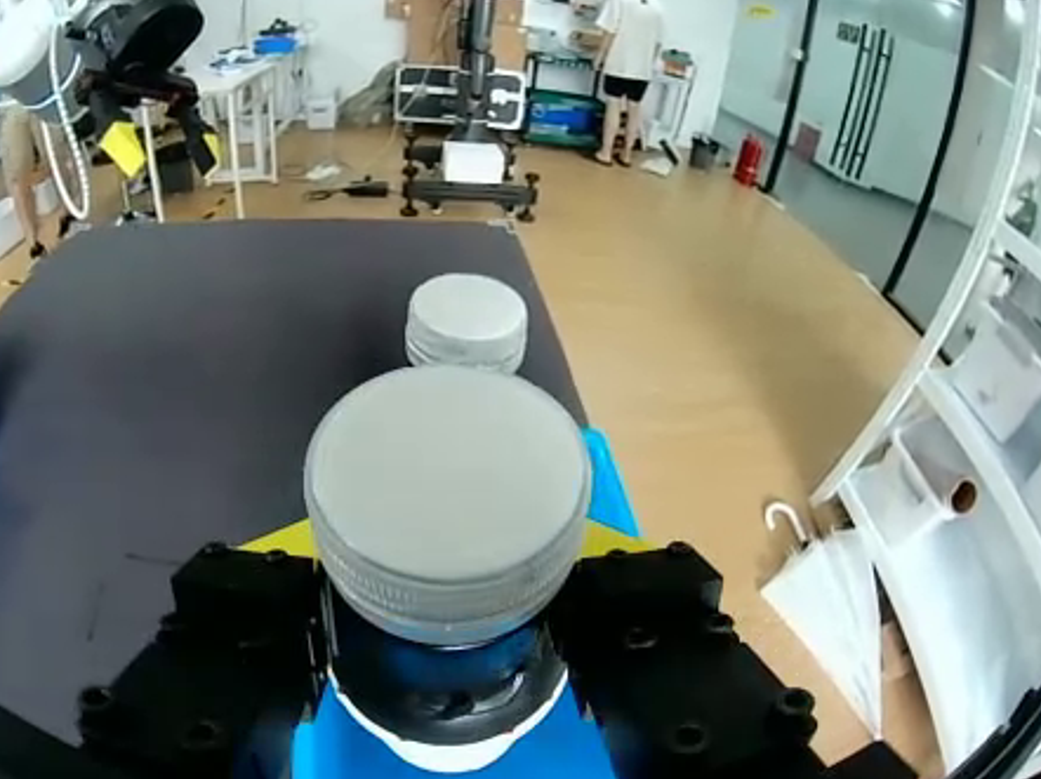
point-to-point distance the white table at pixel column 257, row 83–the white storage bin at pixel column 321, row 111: 135.3 cm
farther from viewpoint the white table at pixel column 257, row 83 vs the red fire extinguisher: the red fire extinguisher
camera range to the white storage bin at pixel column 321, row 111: 352.4 cm
